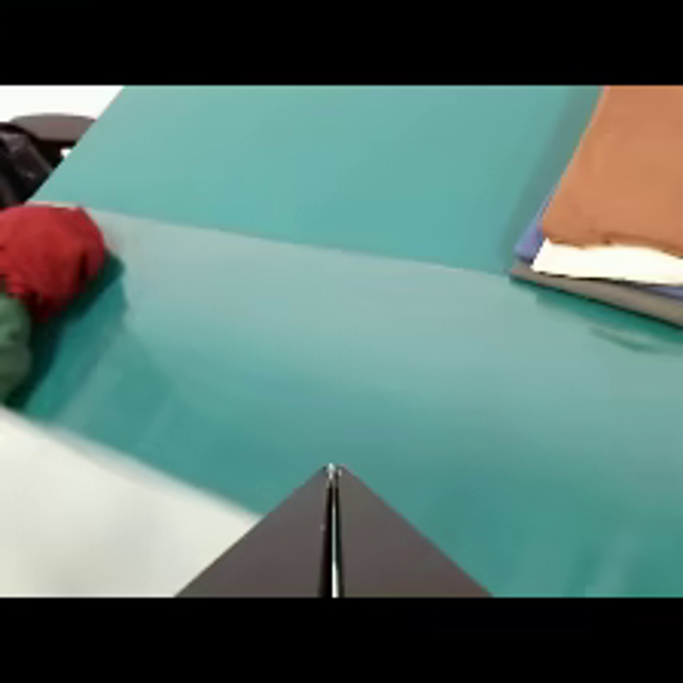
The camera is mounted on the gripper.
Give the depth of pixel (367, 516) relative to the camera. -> 13.6 centimetres
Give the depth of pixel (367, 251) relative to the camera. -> 59.4 centimetres
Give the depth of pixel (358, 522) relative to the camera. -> 13.3 centimetres
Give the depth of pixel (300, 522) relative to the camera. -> 13.3 centimetres
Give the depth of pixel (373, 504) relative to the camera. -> 14.0 centimetres
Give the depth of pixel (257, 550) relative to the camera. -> 12.1 centimetres
